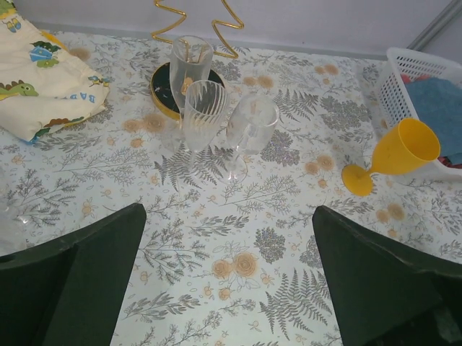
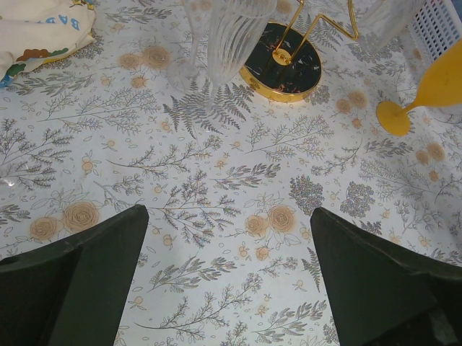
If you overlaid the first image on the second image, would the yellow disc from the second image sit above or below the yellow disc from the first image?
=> Above
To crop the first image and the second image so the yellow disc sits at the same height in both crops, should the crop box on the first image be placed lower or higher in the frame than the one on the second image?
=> Lower
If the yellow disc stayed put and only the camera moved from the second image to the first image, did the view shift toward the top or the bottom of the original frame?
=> The top
